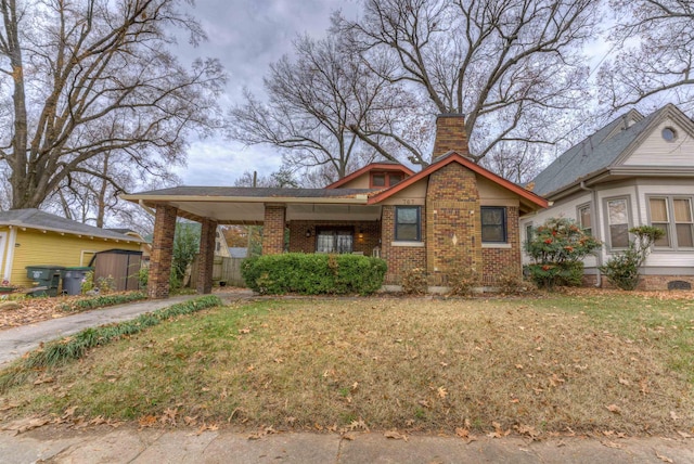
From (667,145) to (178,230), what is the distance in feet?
59.3

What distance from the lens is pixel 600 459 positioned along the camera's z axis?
8.01ft

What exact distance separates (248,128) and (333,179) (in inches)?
408

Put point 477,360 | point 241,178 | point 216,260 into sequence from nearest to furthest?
point 477,360 < point 216,260 < point 241,178

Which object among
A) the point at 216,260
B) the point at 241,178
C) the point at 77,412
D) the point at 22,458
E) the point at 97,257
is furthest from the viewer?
the point at 241,178

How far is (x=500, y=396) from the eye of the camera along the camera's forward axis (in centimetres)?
321

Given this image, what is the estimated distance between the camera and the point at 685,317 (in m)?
5.49

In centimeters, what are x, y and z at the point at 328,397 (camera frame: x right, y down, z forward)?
(-19, 168, 319)

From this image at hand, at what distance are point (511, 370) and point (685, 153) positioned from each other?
39.9 feet

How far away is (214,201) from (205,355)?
6.37 meters

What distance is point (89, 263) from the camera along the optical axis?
44.3ft

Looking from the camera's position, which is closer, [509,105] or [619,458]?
[619,458]

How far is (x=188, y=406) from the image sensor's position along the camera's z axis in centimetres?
312

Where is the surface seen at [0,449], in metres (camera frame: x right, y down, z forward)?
(-2.79, 1.75, 2.53)

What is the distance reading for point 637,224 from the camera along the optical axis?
388 inches

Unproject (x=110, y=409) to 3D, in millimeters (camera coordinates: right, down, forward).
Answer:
(-2323, 1738, 3078)

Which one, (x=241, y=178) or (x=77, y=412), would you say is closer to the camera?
(x=77, y=412)

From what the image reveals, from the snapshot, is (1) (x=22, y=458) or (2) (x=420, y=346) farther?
(2) (x=420, y=346)

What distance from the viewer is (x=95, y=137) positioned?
61.1ft

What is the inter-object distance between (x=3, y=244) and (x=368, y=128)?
1810 cm

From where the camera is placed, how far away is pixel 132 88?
1617 centimetres

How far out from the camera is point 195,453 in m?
2.49

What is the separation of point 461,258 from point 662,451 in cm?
696
